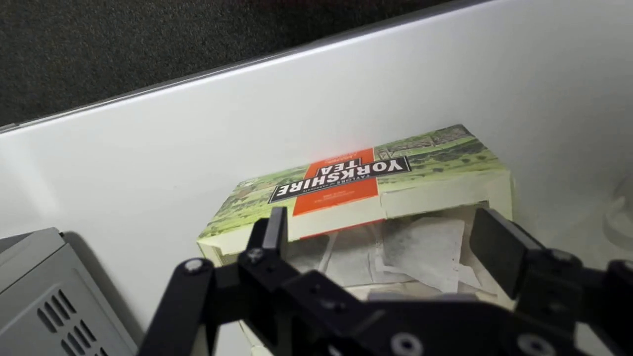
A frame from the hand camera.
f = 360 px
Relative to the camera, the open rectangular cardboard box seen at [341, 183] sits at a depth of 0.304 m.
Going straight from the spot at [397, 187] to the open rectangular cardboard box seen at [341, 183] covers 0.055 m.
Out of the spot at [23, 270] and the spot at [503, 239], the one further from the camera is the spot at [23, 270].
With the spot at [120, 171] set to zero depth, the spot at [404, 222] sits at -0.104 m.
